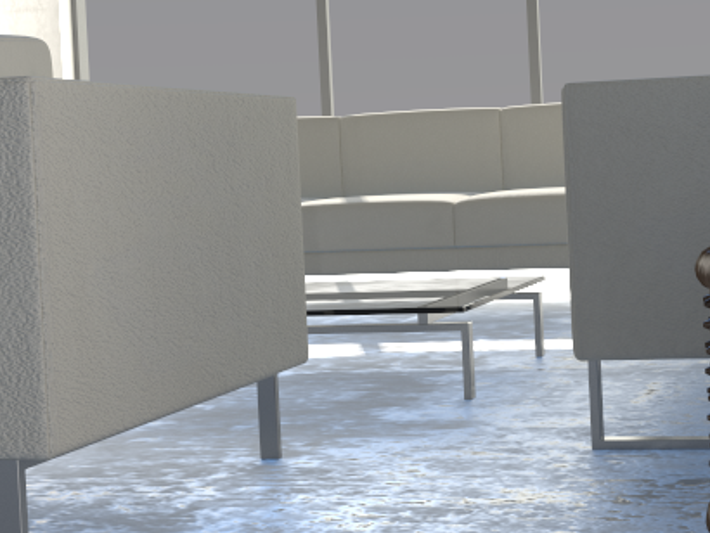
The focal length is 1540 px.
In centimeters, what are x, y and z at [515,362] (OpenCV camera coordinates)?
(37, 23, 359)

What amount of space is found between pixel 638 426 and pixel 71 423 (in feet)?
3.74

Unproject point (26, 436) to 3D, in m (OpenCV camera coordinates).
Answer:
(-0.37, 0.19, 1.83)

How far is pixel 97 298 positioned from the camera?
1.92 meters

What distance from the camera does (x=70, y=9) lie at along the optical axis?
7.71 m

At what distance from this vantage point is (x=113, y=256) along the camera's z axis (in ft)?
6.43

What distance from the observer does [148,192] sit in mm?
2047

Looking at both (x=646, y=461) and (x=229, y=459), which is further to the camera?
(x=229, y=459)

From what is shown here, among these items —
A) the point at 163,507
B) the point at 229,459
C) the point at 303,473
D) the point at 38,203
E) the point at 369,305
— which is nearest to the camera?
the point at 38,203

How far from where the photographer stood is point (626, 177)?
2359 mm

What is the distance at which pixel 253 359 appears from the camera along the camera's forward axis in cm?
235

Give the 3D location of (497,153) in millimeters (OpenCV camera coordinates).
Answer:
(475, -378, 5101)

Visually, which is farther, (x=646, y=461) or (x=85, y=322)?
(x=646, y=461)

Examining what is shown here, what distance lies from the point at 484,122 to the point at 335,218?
74 centimetres

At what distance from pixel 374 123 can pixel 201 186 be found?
121 inches

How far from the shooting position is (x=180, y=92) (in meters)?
2.14

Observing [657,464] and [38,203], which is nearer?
[38,203]

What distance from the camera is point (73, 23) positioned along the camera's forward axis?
7.72 metres

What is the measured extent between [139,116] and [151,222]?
0.46 ft

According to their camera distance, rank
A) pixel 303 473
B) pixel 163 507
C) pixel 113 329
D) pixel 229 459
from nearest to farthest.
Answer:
pixel 113 329, pixel 163 507, pixel 303 473, pixel 229 459

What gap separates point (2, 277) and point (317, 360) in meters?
2.06

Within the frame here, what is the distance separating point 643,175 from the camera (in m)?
2.35

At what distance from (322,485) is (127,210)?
58 centimetres
